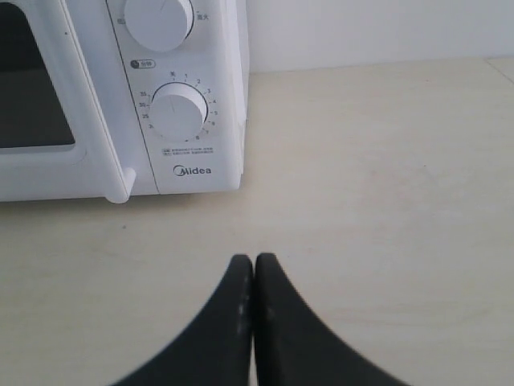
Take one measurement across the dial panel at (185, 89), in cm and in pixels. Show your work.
True span ≈ 8.4 cm
Opposite edges: (134, 102), (232, 79)
Span in pixels = √((232 - 134)² + (102 - 79)²) = 101 px
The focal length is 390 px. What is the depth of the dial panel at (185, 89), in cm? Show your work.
Distance from the camera = focal length · true span / span in pixels = 390 · 8.4 / 101 = 32.4 cm
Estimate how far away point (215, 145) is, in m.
0.35
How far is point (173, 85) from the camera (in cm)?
31.4
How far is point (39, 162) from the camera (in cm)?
37.1
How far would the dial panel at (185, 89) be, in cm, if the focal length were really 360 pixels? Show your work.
Distance from the camera = focal length · true span / span in pixels = 360 · 8.4 / 101 = 29.9 cm
